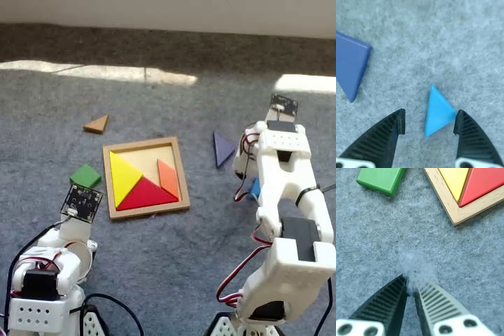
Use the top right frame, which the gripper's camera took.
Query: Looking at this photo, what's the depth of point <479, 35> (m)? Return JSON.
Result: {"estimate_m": 0.113}
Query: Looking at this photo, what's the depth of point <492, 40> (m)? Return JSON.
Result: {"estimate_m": 0.114}
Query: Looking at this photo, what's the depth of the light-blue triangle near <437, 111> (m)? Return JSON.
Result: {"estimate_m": 0.125}
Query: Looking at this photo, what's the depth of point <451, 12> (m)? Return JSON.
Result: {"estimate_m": 0.109}
